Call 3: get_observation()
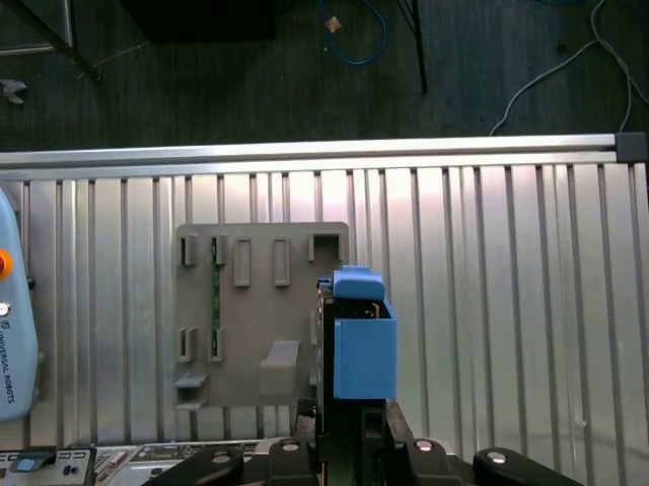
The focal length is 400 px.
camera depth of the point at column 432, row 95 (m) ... 1.348
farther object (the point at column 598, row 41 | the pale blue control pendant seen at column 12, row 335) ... point at column 598, row 41
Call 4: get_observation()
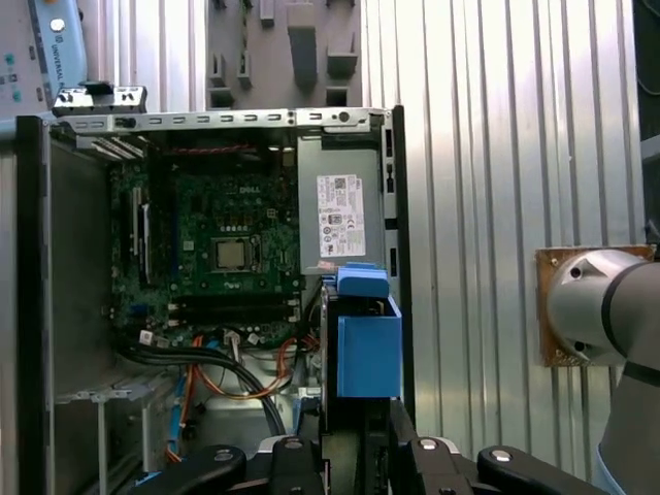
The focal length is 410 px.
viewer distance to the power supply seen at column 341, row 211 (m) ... 0.388
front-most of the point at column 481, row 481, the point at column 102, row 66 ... point at column 481, row 481
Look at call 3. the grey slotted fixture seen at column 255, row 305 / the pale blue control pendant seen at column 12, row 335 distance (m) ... 0.264
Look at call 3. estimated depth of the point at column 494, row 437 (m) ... 0.482
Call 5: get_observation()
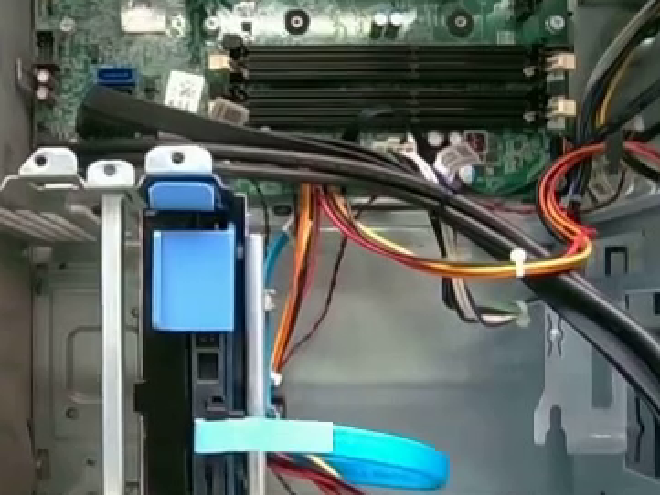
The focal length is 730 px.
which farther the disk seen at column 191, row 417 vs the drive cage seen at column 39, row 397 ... drive cage
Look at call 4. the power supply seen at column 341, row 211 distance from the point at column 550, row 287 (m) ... 0.326
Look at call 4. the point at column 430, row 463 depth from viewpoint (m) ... 0.101
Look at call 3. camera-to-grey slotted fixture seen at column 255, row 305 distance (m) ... 0.474
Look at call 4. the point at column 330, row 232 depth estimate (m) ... 0.387
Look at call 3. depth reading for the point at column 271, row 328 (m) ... 0.474
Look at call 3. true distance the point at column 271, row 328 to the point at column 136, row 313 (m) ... 0.163
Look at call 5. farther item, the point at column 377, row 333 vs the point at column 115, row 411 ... point at column 377, row 333
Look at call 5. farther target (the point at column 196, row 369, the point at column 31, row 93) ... point at column 31, row 93
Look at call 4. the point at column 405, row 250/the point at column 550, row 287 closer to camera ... point at column 405, row 250
